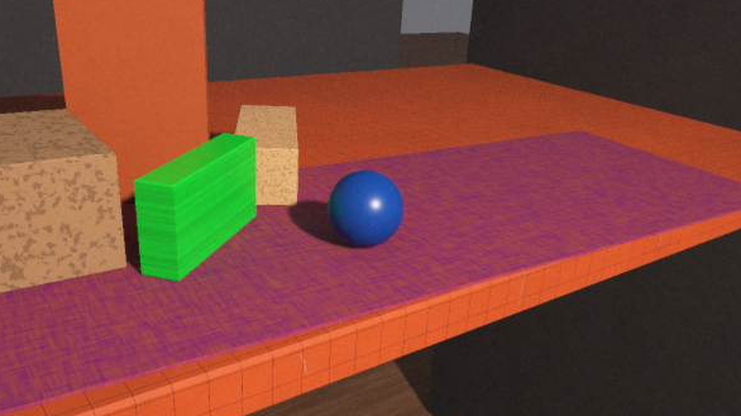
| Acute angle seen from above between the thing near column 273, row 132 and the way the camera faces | 8 degrees |
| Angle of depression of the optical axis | 21 degrees |
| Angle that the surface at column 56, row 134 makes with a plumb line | 90 degrees |
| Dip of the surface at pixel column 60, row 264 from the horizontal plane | 90 degrees |
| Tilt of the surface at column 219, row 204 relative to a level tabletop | 90 degrees |
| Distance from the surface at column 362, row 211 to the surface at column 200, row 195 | 0.083 m |
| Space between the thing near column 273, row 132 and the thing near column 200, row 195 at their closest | 0.011 m |
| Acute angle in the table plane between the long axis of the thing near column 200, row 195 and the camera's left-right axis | 75 degrees |
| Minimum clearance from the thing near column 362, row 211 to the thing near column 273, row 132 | 0.046 m |
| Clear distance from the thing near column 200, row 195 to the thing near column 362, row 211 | 0.050 m |
